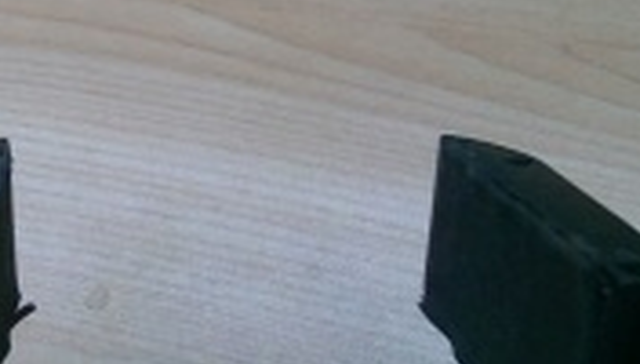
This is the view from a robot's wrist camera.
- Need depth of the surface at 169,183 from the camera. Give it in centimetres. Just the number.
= 17.7
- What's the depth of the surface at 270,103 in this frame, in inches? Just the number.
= 7.5
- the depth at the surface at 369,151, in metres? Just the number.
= 0.183
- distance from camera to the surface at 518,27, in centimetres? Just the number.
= 20.3
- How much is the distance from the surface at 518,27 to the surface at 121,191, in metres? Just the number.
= 0.103
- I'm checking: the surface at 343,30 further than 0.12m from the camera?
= yes
